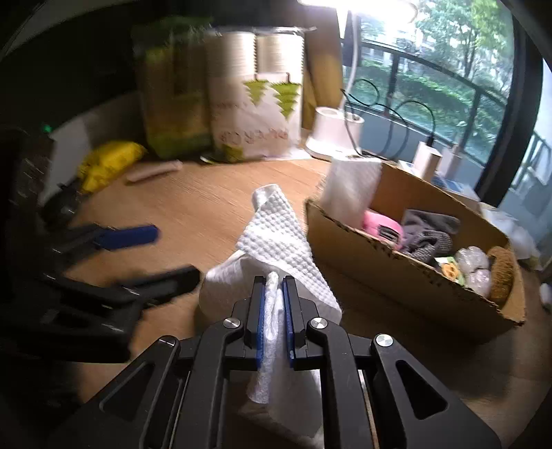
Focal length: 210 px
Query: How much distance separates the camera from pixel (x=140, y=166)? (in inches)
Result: Roughly 12.9 inches
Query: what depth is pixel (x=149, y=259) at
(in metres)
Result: Roughly 0.201 metres
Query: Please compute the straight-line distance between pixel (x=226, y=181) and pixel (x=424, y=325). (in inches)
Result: Roughly 12.1 inches
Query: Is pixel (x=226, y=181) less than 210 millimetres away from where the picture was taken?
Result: No
